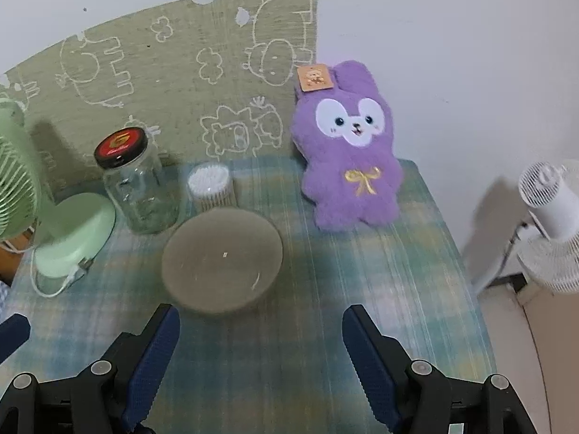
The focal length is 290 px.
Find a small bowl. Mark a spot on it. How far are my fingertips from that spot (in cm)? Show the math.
Where the fingertips would meet: pixel (262, 314), depth: about 12.9 cm
Small bowl: pixel (224, 257), depth: about 32.3 cm
Ahead = object depth - fingertip depth = 32.3 - 12.9 = 19.4 cm
Right of the fingertips: about -4.1 cm
Down from the fingertips: about -1.1 cm
Distance = sqrt(ahead^2 + right^2 + down^2) = sqrt(19.4^2 + (-4.1)^2 + (-1.1)^2) = 19.9 cm
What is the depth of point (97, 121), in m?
0.391
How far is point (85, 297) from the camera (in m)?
0.342
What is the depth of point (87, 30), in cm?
27.2
